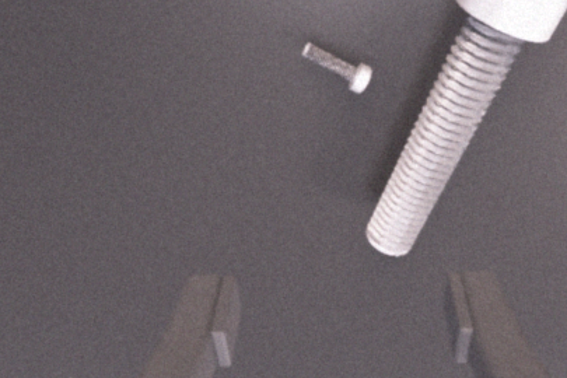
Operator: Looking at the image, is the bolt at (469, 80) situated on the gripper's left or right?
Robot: Right.
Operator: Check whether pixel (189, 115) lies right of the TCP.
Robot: No.
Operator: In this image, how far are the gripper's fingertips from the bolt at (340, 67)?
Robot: 10.5 cm.
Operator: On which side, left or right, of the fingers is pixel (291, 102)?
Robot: Left.
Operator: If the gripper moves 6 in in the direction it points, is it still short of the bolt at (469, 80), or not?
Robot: No.
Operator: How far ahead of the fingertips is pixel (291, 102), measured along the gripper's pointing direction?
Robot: 11.2 cm.
